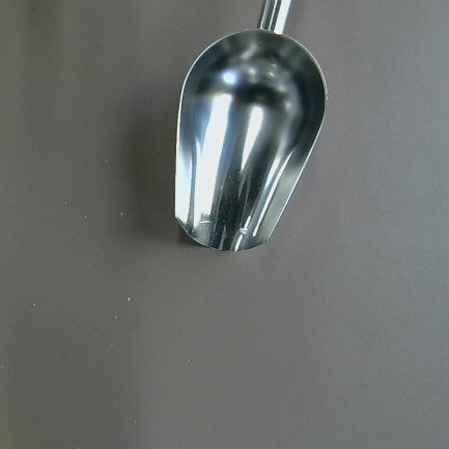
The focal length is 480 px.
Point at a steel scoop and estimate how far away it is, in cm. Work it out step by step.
Position in the image: (254, 93)
Endpoints: (178, 116), (318, 132)
Span in the image = sqrt((318 - 178)^2 + (132 - 116)^2) = 141 px
Actual span ≈ 9.4 cm
Distance from the camera = focal length * actual span / span in the image = 480 * 9.4 / 141 = 32.0 cm
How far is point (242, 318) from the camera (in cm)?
34.2
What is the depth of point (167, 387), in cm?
34.0
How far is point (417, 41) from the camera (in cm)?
35.6
